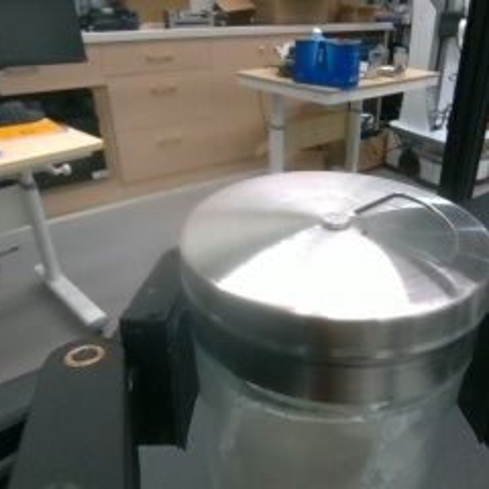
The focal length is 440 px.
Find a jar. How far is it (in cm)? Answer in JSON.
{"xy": [339, 337], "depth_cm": 6.5}
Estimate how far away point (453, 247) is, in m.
0.08
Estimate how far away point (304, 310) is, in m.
0.07
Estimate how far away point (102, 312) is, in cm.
148.0
